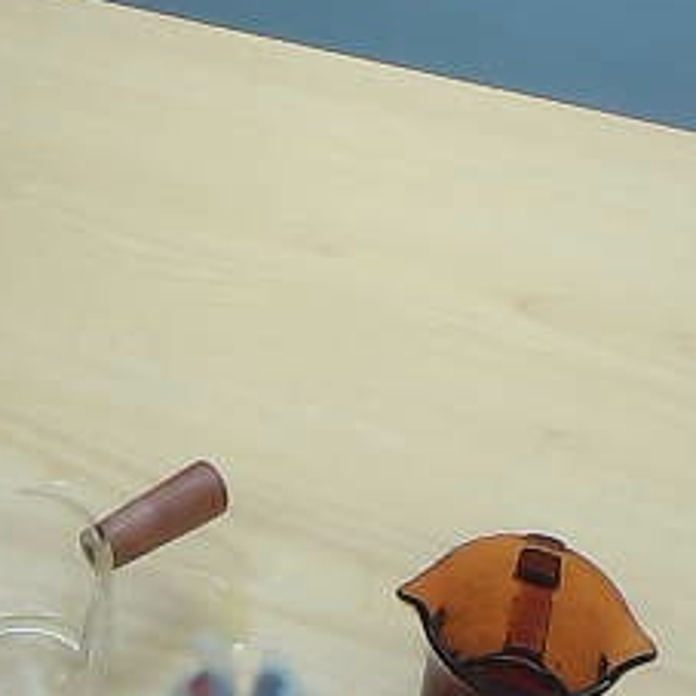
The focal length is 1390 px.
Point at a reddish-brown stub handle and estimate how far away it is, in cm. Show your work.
Pixel: (188, 498)
Edges: (106, 541), (223, 481)
Size in pixels = √((223 - 106)² + (541 - 481)²) = 131 px
Real size ≈ 4.1 cm
Distance from the camera = focal length × real size / size in pixels = 1390 × 4.1 / 131 = 43.5 cm
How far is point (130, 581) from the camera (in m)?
0.464
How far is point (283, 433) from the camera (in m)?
0.530
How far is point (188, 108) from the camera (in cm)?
73.6
